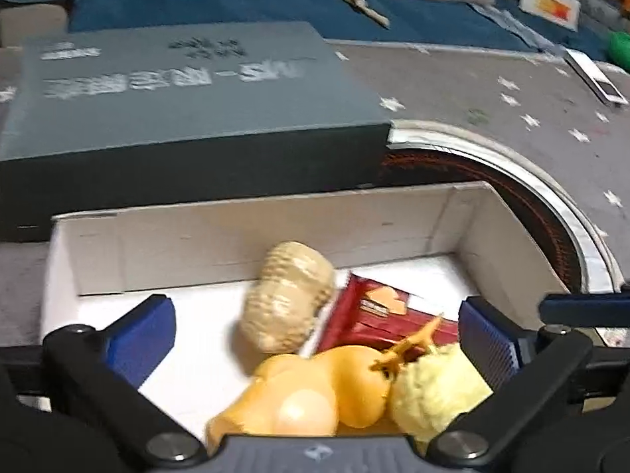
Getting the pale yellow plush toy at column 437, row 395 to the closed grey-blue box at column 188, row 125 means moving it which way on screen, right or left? left
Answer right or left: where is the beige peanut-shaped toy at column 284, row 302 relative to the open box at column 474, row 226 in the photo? left
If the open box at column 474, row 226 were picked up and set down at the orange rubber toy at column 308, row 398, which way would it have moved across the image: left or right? left
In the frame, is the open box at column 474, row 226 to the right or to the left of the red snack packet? right
